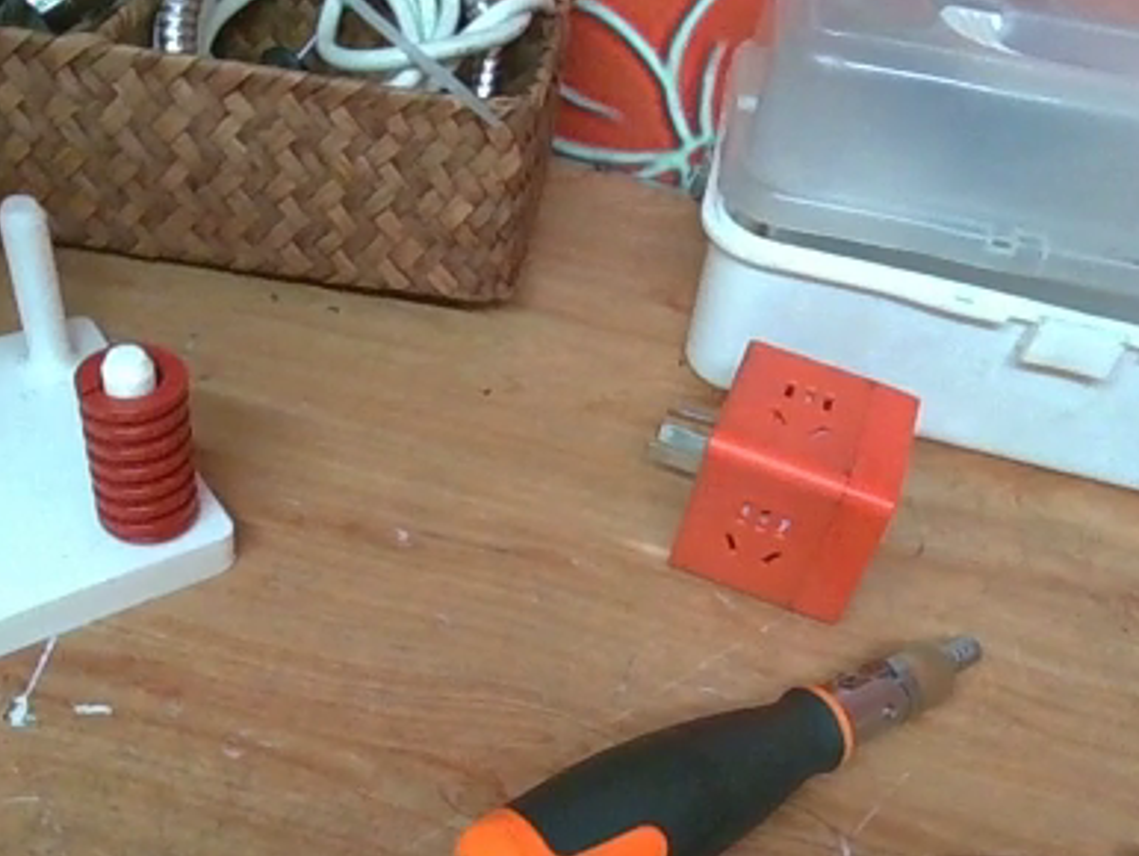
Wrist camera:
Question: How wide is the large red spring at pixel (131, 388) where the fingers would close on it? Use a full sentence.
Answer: For the large red spring at pixel (131, 388), the width is 2.7 cm.

